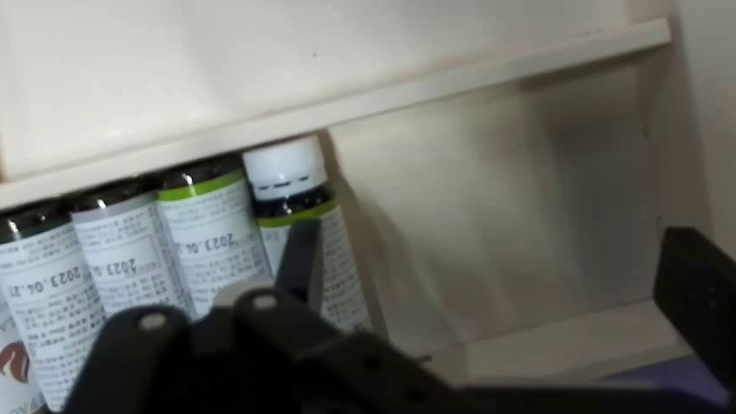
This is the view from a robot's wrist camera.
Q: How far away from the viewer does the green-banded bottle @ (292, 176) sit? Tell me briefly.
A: Depth: 0.174 m.
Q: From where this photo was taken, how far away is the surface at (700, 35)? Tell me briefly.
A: Somewhere near 0.166 m.
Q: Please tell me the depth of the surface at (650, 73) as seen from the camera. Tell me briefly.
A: 0.183 m, roughly.
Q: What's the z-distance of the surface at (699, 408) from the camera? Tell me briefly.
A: About 0.093 m from the camera.
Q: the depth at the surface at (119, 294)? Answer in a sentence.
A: It's about 0.176 m away.
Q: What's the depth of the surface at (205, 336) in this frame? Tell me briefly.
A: About 0.115 m from the camera.
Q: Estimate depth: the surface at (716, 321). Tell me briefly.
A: Approximately 0.135 m.
